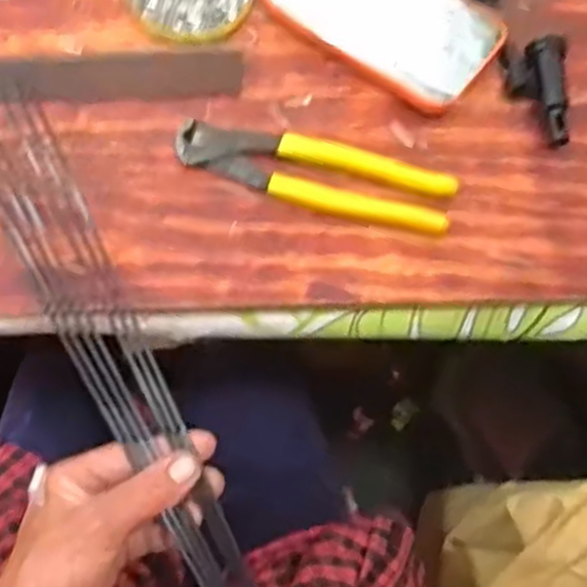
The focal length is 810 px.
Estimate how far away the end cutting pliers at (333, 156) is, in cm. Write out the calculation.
Edges: (173, 146), (446, 214)
Actual size parallel to the image plane ≈ 16.8 cm
Size in pixels = √((446 - 173)² + (214 - 146)²) = 281 px
Depth = focal length · actual size / size in pixels = 810 · 16.8 / 281 = 48.4 cm
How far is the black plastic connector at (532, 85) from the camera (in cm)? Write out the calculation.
Edges: (548, 34), (551, 147)
Actual size parallel to the image plane ≈ 6.9 cm
Size in pixels = √((551 - 548)² + (147 - 34)²) = 113 px
Depth = focal length · actual size / size in pixels = 810 · 6.9 / 113 = 49.5 cm
